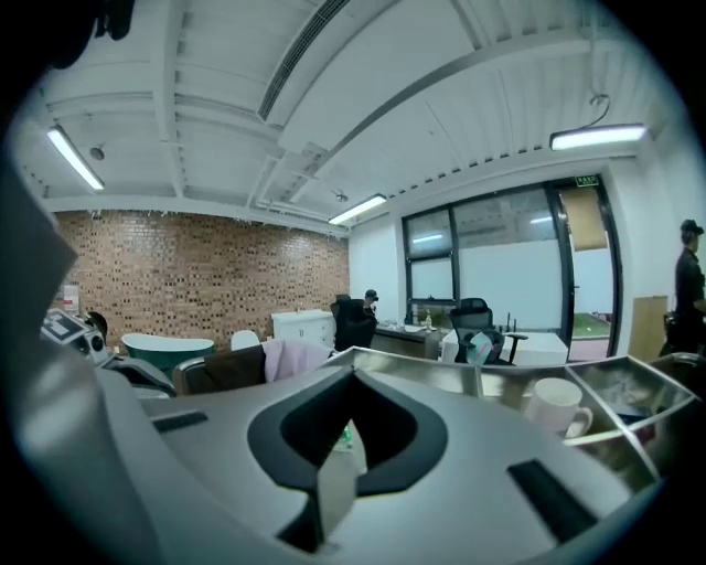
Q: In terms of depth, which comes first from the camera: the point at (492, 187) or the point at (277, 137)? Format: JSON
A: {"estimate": "point at (277, 137)"}
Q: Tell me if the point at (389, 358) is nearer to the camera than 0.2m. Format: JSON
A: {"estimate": false}
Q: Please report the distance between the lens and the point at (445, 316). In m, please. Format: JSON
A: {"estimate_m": 2.64}
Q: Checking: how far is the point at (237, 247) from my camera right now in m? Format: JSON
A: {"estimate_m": 2.53}
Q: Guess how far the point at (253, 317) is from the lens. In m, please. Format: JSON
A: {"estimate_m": 2.69}
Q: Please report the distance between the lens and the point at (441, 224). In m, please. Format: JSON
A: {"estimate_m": 2.70}
